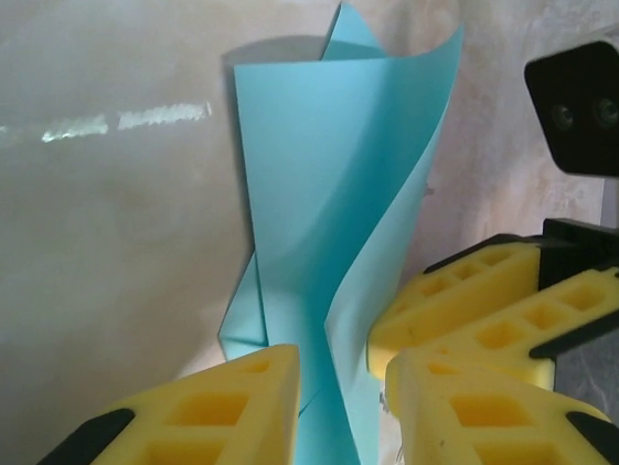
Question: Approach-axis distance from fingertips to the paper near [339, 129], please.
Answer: about 5.0 cm

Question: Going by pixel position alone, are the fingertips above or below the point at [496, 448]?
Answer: above

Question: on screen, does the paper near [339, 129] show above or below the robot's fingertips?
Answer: above

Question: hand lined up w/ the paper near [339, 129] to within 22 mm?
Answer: nope

